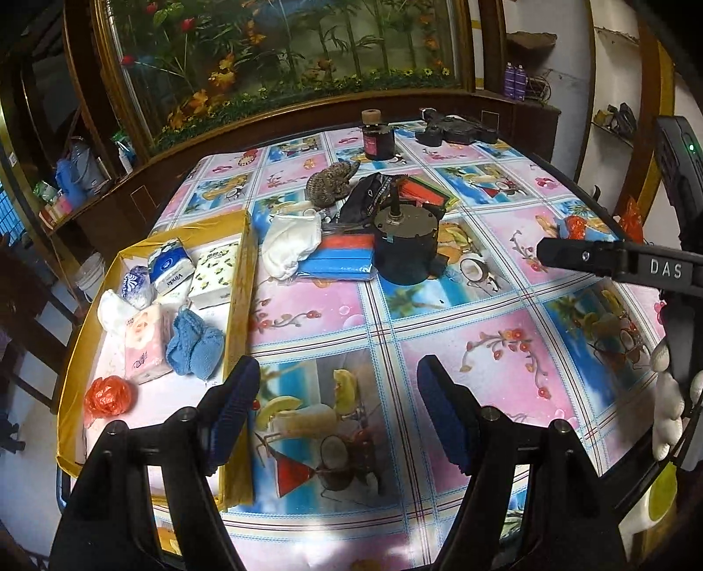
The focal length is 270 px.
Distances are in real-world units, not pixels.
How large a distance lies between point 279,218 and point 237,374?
0.909 feet

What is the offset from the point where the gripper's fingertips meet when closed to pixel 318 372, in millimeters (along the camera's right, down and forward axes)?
(-15, 31, 75)

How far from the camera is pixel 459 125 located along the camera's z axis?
467 millimetres

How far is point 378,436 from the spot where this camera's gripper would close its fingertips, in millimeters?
80

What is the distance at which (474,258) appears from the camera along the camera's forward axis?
258 mm

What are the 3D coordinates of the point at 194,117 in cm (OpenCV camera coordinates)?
(-73.0, -87.1, 103.1)

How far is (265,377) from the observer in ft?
0.683

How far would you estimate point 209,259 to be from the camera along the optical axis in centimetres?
28.0

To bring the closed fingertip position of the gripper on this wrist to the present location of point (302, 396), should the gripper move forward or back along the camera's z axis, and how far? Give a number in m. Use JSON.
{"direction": "forward", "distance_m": 0.063}

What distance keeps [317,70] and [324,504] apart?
4.892 ft

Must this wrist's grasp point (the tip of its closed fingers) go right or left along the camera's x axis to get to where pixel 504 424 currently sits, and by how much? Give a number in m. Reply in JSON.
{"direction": "right", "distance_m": 0.051}

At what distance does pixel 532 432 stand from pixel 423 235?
0.175 meters

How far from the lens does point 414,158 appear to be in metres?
0.436

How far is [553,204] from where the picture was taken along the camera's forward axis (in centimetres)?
29.9

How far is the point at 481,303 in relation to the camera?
0.728 ft

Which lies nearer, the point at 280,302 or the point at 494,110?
the point at 280,302

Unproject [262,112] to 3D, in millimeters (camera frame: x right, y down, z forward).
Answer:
(-372, -866, 1096)

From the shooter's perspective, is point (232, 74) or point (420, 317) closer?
point (420, 317)

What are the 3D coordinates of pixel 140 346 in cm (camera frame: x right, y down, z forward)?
(-19.3, 5.7, 20.9)

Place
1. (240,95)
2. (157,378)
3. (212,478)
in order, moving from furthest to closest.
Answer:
(240,95) > (157,378) > (212,478)

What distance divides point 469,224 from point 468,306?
125 millimetres

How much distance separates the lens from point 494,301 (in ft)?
0.724

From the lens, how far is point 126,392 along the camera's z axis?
0.186m

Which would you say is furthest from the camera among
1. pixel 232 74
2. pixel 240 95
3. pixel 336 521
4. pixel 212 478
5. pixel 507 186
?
pixel 240 95

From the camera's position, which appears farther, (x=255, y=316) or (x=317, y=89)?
(x=317, y=89)

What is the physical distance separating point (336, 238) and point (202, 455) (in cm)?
23.7

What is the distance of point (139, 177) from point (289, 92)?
0.925 meters
